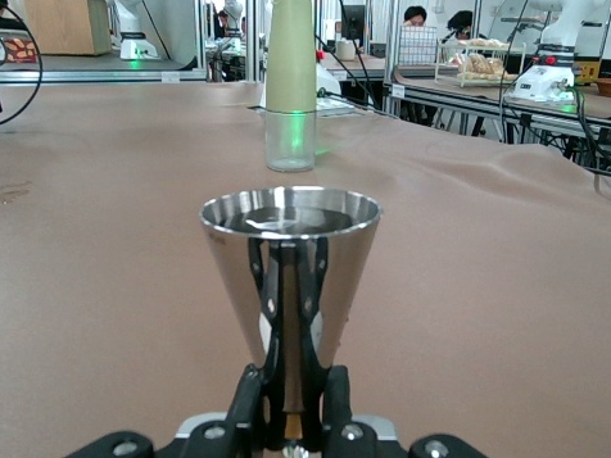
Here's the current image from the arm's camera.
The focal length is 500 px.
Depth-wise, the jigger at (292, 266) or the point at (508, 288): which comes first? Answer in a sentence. The jigger at (292, 266) is nearer.
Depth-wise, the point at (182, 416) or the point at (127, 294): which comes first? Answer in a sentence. The point at (182, 416) is nearer.
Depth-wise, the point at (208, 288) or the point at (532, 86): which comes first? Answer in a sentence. The point at (208, 288) is nearer.
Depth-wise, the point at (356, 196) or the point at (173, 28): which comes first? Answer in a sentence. The point at (356, 196) is nearer.
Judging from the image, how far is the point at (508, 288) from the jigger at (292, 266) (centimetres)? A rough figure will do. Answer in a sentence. It's about 33 centimeters.
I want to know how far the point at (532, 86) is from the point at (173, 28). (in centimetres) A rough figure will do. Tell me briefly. Estimated: 195 centimeters.
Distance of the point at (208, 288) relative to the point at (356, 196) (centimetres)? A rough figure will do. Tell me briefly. Straight line: 27 centimeters.
